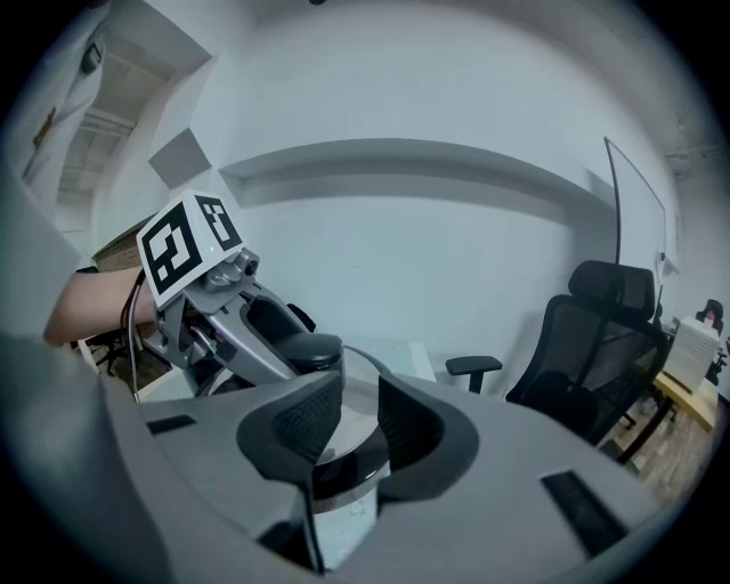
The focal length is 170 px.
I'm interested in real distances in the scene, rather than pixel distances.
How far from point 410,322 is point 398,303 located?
9.7 cm

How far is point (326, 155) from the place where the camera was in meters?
0.56

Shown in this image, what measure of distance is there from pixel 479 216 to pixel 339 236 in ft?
1.93

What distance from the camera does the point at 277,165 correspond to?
599 millimetres

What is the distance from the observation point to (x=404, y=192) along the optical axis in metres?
0.62

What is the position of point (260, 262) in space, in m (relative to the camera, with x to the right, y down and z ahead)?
(-0.489, -0.117, 0.739)

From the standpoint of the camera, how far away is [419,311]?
27.82 inches

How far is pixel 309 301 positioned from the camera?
74.8 cm

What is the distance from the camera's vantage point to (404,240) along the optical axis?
65.7cm

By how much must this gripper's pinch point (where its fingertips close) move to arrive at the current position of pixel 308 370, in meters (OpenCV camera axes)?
(-0.042, 0.020, 0.034)

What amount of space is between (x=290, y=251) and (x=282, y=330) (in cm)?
60.5

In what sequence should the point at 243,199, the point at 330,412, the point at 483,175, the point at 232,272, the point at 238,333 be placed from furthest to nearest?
the point at 243,199 → the point at 483,175 → the point at 232,272 → the point at 238,333 → the point at 330,412

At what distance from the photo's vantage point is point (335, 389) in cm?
9.6

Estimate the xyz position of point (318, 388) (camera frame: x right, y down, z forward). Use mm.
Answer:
(-23, 52, 80)

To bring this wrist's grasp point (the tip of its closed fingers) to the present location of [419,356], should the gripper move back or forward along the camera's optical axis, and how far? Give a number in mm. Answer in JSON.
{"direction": "forward", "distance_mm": 448}

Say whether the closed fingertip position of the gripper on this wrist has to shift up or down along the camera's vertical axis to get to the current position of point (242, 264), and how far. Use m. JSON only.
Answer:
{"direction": "up", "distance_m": 0.076}

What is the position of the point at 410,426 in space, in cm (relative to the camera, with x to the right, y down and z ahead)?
(2.3, 6.8, 7.0)

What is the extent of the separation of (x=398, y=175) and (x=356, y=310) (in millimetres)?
587

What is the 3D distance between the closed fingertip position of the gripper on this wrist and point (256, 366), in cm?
7.7

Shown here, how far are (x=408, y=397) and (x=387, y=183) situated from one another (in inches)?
28.46

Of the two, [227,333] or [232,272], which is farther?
[232,272]

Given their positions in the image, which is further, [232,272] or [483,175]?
[483,175]

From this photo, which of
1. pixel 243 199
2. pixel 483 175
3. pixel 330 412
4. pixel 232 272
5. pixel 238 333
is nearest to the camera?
pixel 330 412

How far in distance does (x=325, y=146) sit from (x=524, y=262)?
94.6cm

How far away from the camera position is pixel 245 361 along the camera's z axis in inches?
4.38

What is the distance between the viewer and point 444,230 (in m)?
0.63

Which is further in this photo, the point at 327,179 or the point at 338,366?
the point at 327,179
